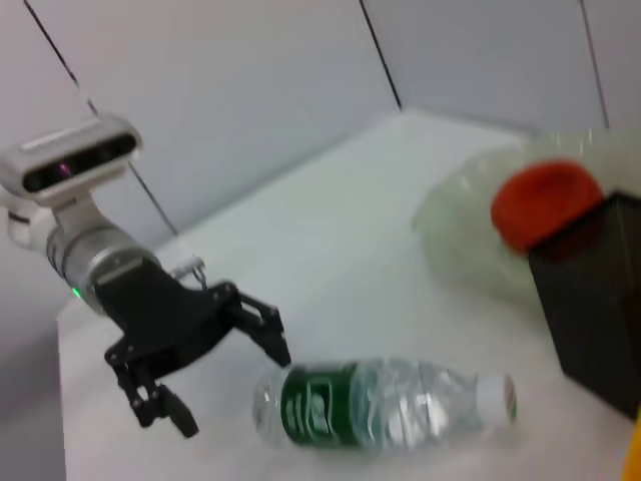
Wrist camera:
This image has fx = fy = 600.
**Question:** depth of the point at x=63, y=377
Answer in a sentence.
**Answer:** The distance between the lens and the point at x=63, y=377 is 0.684 meters.

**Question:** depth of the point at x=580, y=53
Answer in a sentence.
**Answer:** The distance between the lens and the point at x=580, y=53 is 0.582 meters.

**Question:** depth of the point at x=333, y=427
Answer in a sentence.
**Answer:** The distance between the lens and the point at x=333, y=427 is 0.393 meters.

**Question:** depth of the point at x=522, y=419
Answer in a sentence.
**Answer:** The distance between the lens and the point at x=522, y=419 is 0.393 meters.

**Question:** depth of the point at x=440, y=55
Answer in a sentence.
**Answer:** The distance between the lens and the point at x=440, y=55 is 0.786 meters.

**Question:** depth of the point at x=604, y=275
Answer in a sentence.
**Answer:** The distance between the lens and the point at x=604, y=275 is 0.346 meters.

